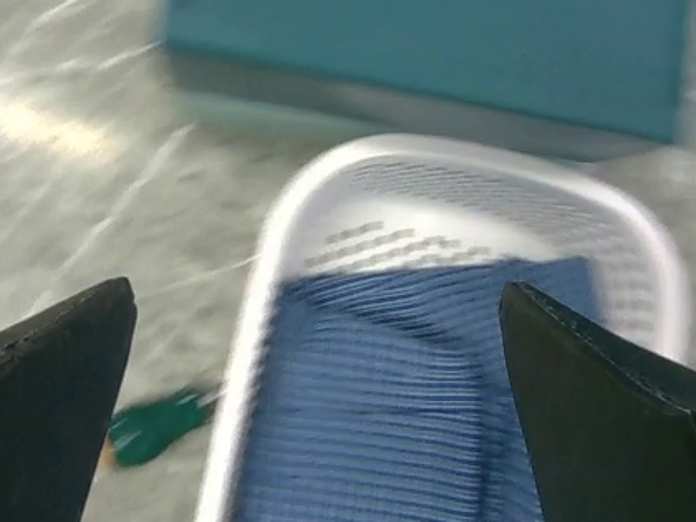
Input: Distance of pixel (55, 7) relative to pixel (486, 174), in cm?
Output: 27.7 cm.
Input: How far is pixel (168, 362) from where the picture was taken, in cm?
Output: 40.2 cm.
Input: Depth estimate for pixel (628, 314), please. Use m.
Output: 0.398 m.
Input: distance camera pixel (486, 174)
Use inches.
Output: 14.2 in.
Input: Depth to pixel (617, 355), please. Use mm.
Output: 99 mm.
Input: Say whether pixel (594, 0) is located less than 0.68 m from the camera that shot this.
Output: Yes.
